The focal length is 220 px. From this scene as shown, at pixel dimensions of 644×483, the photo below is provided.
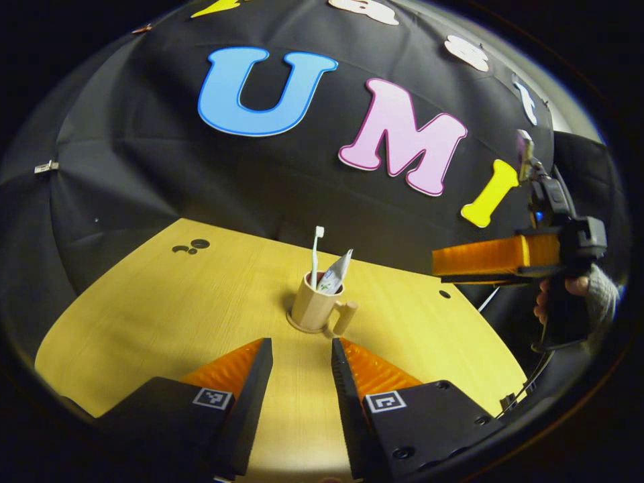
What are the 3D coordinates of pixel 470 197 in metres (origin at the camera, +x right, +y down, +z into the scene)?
(0.529, -0.178, 0.616)

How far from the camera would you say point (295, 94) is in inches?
16.02

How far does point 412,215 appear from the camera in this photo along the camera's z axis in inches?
25.38

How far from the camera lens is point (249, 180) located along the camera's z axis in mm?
545

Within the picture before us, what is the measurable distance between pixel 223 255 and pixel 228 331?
263 mm

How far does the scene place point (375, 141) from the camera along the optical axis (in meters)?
0.50

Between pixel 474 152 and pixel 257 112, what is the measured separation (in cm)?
66.9

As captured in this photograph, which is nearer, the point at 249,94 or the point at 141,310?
the point at 141,310

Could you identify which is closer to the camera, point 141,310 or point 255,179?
point 141,310

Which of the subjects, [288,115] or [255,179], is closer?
[288,115]

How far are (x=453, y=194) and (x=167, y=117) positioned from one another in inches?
35.82

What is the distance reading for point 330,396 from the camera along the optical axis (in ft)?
0.81

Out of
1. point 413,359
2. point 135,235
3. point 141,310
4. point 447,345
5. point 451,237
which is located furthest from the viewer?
point 451,237

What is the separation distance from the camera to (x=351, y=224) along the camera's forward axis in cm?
65.5

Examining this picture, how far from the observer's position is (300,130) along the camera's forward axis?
468mm

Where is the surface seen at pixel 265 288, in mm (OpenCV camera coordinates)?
(-125, 121, 461)

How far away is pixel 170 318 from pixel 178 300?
0.175 feet

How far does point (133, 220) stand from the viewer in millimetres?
477

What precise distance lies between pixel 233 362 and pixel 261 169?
0.53m

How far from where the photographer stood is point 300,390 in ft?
0.81

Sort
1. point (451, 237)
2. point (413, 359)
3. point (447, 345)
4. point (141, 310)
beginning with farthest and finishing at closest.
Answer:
1. point (451, 237)
2. point (447, 345)
3. point (413, 359)
4. point (141, 310)

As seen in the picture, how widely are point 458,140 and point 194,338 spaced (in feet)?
2.82

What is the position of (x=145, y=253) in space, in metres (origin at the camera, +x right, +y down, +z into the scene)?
(-0.429, 0.032, 0.397)
